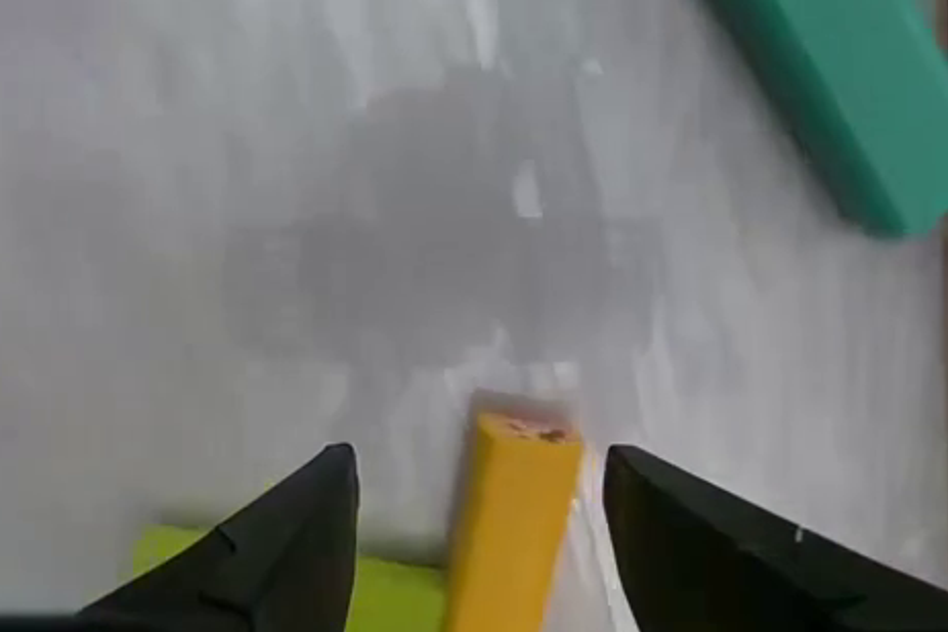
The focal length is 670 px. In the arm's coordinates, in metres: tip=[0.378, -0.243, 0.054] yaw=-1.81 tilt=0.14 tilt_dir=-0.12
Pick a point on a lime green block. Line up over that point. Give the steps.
Lime green block: pixel (396, 612)
Where the gripper would land: (458, 393)
Error right in the picture ≈ -0.015 m
Error up in the picture ≈ -0.054 m
Picture right, in the arm's axes = (cos(yaw), sin(yaw)) = (cos(-1.81), sin(-1.81)) = (-0.237, -0.972)
Picture up, in the arm's axes = (-sin(yaw), cos(yaw)) = (0.972, -0.237)
Move = error right * picture right + error up * picture up = -0.015 * (-0.237, -0.972) + (-0.054) * (0.972, -0.237) = (-0.049, 0.027) m
Target = tip + move = (0.378, -0.243) + (-0.049, 0.027) = (0.329, -0.216) m
Length of the move = sqrt((-0.049)^2 + 0.027^2) = 0.056 m
Lined up before moving (within 0.02 m)? 0.056 >= 0.02, so no
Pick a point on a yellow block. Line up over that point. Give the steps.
Yellow block: pixel (527, 453)
Where the gripper would land: (458, 393)
Error right in the picture ≈ 0.016 m
Error up in the picture ≈ -0.011 m
Picture right, in the arm's axes = (cos(yaw), sin(yaw)) = (cos(-1.81), sin(-1.81)) = (-0.237, -0.972)
Picture up, in the arm's axes = (-sin(yaw), cos(yaw)) = (0.972, -0.237)
Move = error right * picture right + error up * picture up = 0.016 * (-0.237, -0.972) + (-0.011) * (0.972, -0.237) = (-0.014, -0.013) m
Target = tip + move = (0.378, -0.243) + (-0.014, -0.013) = (0.364, -0.256) m
Length of the move = sqrt((-0.014)^2 + (-0.013)^2) = 0.019 m
Lined up before moving (within 0.02 m)? 0.019 < 0.02, so yes
